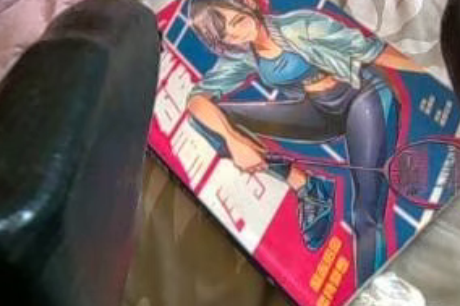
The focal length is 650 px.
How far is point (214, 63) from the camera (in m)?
0.400
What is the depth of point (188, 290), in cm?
35.7
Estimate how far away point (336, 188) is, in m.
0.356
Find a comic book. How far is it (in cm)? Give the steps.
Pixel: (306, 144)
Edge pixels: (209, 213), (371, 32)
Apparent span = √((371 - 209)² + (213 - 32)²) = 243 px
Physical span ≈ 15.0 cm
Distance = focal length · physical span / apparent span = 650 · 15.0 / 243 = 40.1 cm
